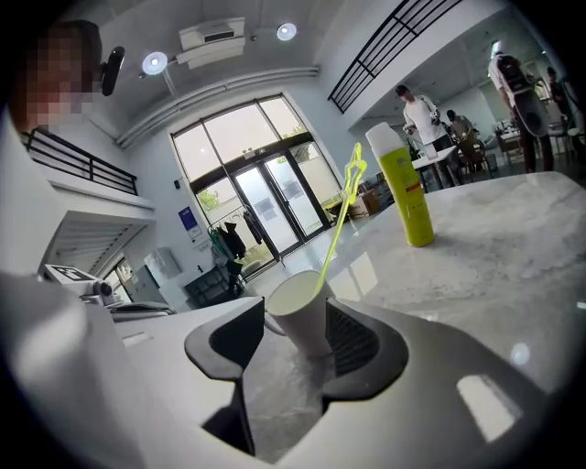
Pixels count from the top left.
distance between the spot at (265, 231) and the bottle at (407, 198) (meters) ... 3.22
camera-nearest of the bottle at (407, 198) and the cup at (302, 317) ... cup
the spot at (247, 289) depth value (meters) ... 2.62
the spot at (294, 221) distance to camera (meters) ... 3.45
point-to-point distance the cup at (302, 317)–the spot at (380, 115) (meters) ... 6.55
